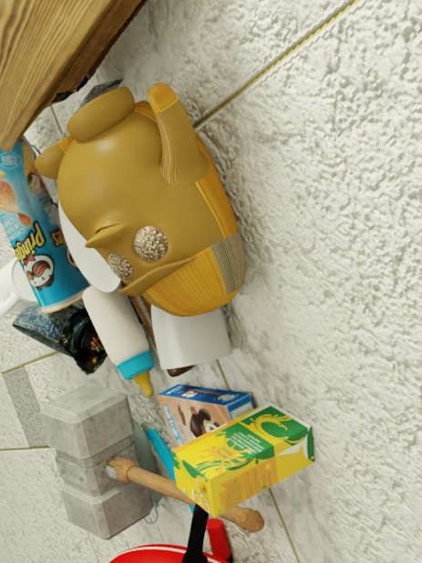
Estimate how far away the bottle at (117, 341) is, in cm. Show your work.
Edge pixels: (100, 290), (150, 396)
True size ≈ 13.9 cm
Apparent size = √((150 - 100)² + (396 - 290)²) = 117 px
Focal length ≈ 840 px
Depth = focal length × true size / apparent size = 840 × 13.9 / 117 = 99.8 cm
